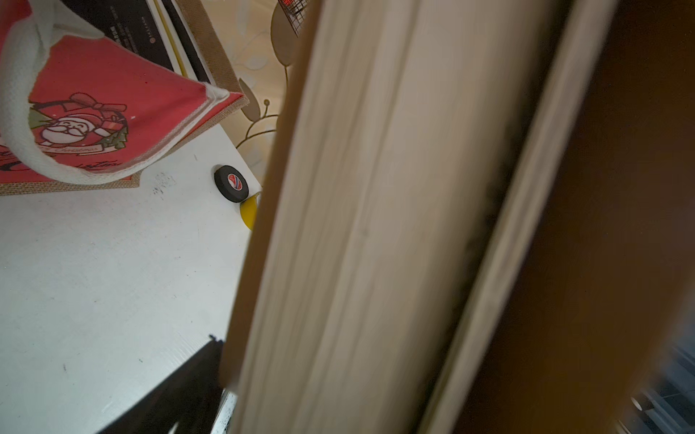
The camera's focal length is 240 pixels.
Quick one: in the hand's frame, is the canvas bag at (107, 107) up or down from the tool line, and how far?
=> 7.0 centimeters up
Say whether the arm needs to shift left or right to align with the canvas bag.
=> left
Report the distance the canvas bag lies ahead of the fingertips along the gripper's heading.
=> 19.7 centimeters
